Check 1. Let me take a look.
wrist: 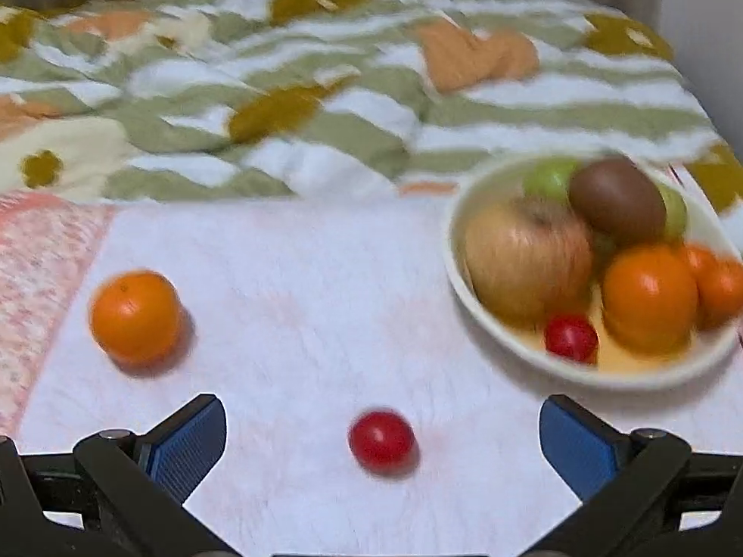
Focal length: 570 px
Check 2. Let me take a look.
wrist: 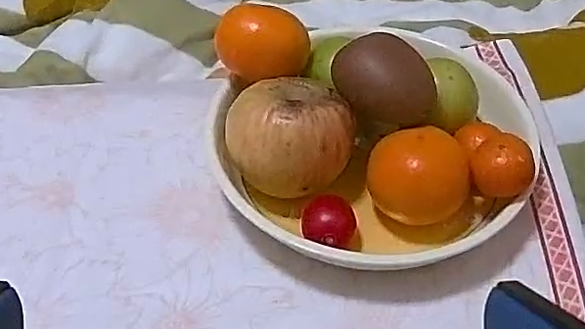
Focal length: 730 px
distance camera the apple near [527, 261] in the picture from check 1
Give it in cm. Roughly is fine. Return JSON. {"answer_cm": 28}
